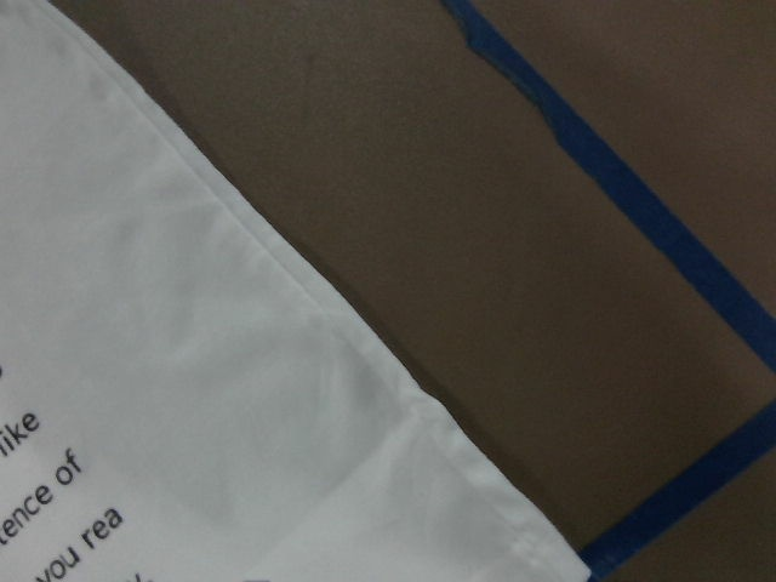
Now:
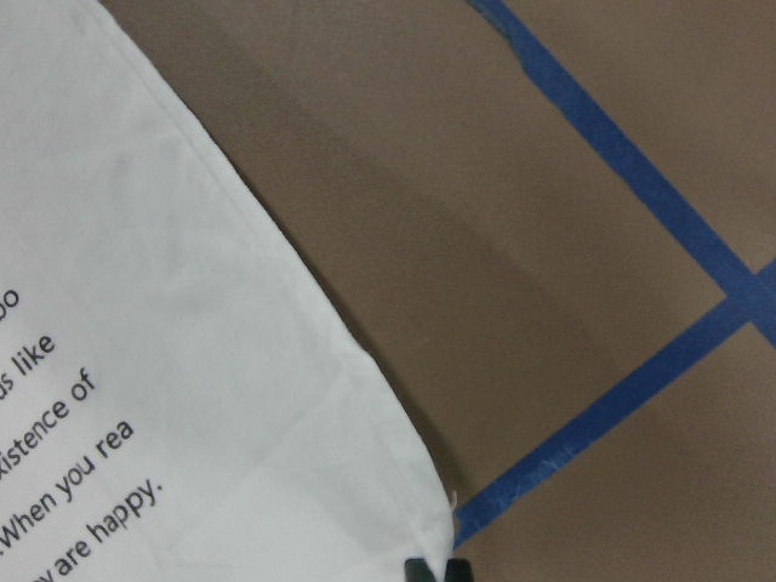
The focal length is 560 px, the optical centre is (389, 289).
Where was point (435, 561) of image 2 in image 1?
out of view
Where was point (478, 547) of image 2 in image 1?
out of view
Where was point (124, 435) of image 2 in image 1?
[113, 534]
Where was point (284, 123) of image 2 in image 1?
[295, 193]
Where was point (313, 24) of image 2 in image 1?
[327, 89]
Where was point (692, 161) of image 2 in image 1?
[745, 239]
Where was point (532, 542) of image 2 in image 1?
out of view
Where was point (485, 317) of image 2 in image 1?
[517, 407]
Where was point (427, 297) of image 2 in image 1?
[451, 385]
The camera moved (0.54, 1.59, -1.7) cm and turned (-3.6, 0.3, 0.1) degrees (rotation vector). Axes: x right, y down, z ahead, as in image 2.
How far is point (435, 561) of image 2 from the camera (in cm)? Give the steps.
In image 1: out of view, so can't triangulate
Depth ≈ 17.3 cm
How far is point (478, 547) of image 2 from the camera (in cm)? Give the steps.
In image 1: out of view, so can't triangulate
Depth ≈ 19.2 cm
